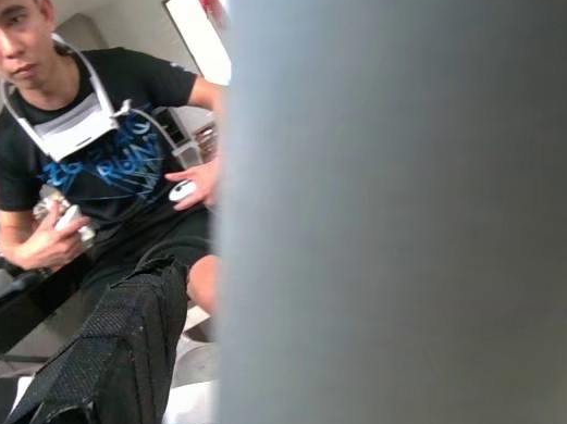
the camera and the spot at <52, 241> less than 170 cm apart? Format: JSON Answer: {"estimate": true}
What is the depth value of the spot at <29, 145>? Give it in centimetres. Format: JSON Answer: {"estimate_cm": 95.3}
Distance of the seated person near <89, 165> from the lens? Give it in centimetres. Format: JSON Answer: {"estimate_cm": 97.9}
How far from the spot at <29, 145> is the spot at <490, 135>? Give it in centimetres. Format: JSON Answer: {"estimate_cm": 108.4}
What depth does the camera see the spot at <97, 107> at? Give it in centimetres. Format: JSON Answer: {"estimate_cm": 94.7}
Depth to the spot at <113, 166>, please. Give it in centimetres. Format: JSON Answer: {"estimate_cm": 98.8}
Judge whether the spot at <138, 349> lies more than 20 cm away from the camera. Format: JSON Answer: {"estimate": false}
Could you check if the spot at <490, 135> is closer to the camera than 7 cm? Format: JSON Answer: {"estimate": true}
